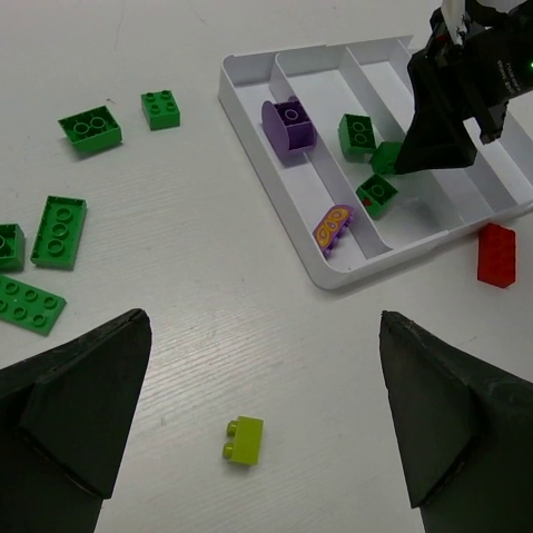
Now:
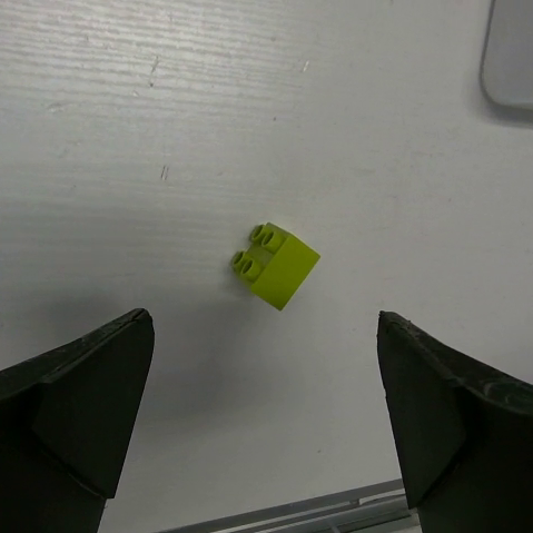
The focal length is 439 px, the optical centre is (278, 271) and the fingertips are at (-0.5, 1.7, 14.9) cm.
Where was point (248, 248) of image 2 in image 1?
[227, 440]
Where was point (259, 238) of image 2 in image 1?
[231, 430]
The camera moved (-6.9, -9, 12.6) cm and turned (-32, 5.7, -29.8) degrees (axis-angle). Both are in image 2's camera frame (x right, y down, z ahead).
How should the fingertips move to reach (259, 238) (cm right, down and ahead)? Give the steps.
Same point in image 1: (231, 430)
Lens distortion: small
Without the rotation = (231, 430) rotated by (32, -5.7, 29.8) degrees = (179, 132)
Parallax in y = 132 - 238 = -106 px
Pixels from centre = 132 - 271 = -139 px
Depth = (focal length × move down - pixels from centre × move ahead) / parallax = (439 × (-9) - (-139) × 12.6) / (-106) = (-3951 - (-1751.4)) / (-106) = -2199.6 / (-106) = 20.8 cm
Right of the camera = (x - centre x) × depth / focal length = (259 - 278) × 20.8 / 439 = -0.9 cm
Down from the camera = (y - centre y) × depth / focal length = (238 - 271) × 20.8 / 439 = -1.6 cm
Offset = (right, down, depth) - fingertips = (-0.9, -1.6, 20.8) - (-0.5, 1.7, 14.9) = (-0.4, -3.3, 5.9) cm
Between the fingers? no
